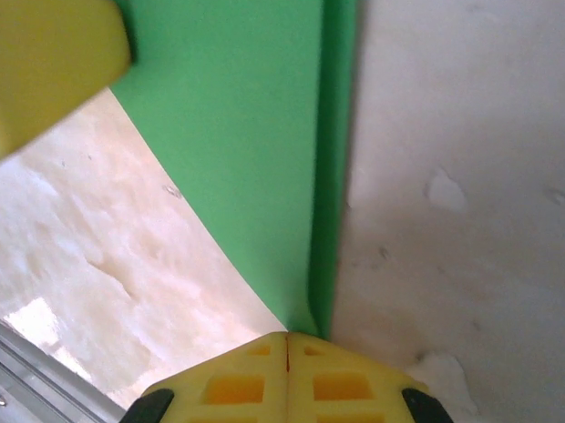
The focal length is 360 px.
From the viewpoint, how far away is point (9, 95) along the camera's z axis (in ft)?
0.209

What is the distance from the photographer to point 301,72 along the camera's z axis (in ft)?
0.220

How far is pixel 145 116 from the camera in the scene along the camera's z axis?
0.092 metres

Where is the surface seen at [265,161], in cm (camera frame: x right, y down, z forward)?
(-0.4, -1.1, 7.9)

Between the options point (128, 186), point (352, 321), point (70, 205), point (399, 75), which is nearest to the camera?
point (399, 75)

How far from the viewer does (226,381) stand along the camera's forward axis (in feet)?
0.233

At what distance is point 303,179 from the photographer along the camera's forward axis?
2.97 inches

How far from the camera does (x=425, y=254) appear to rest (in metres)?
0.069

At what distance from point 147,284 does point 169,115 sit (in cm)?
6.2

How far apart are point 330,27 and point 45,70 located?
54 mm

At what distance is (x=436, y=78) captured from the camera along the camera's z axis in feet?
0.190

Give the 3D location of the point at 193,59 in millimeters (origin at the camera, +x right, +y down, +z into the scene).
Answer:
(-19, -33, 78)

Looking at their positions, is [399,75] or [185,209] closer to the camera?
[399,75]

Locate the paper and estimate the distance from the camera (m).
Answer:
(238, 131), 0.079 m

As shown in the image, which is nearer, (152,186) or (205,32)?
(205,32)

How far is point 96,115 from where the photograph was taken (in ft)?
0.341

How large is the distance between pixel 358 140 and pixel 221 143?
0.105 feet

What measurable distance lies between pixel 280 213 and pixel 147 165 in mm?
44
